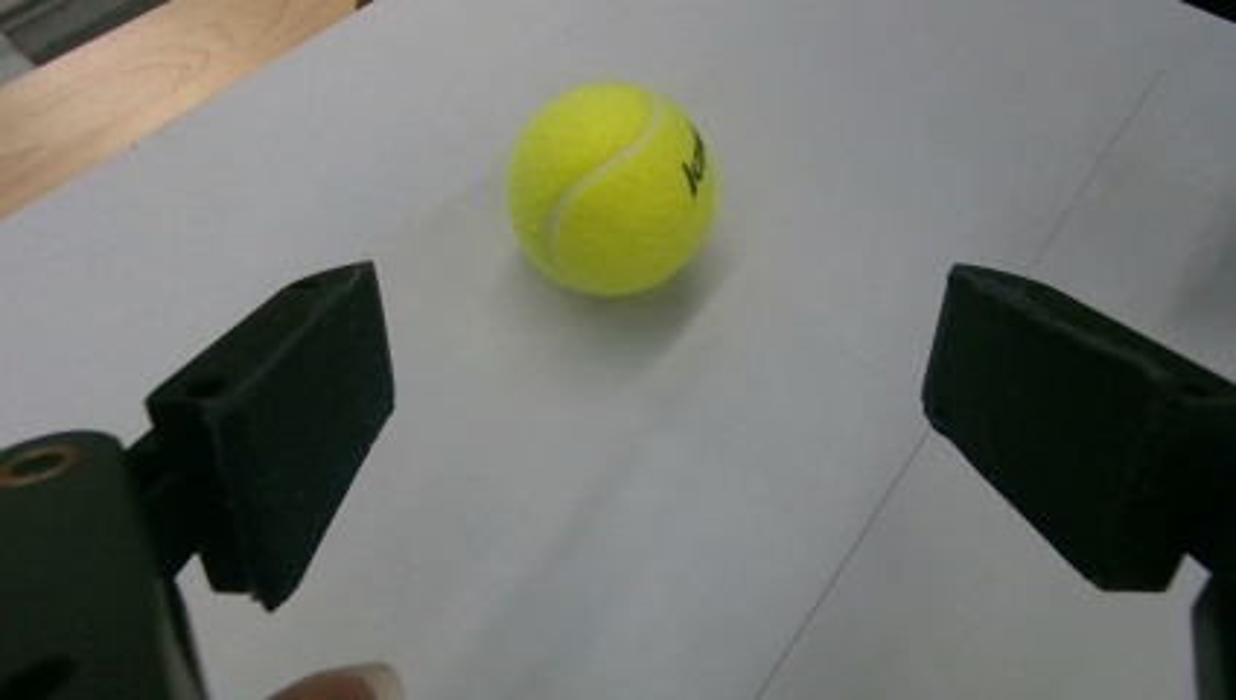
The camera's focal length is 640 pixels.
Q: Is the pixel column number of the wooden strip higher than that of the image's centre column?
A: no
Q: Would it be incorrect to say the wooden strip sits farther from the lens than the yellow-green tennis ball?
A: no
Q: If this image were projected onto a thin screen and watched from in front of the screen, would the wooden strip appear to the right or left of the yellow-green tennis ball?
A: left
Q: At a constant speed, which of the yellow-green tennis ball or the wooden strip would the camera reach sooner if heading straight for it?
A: the yellow-green tennis ball
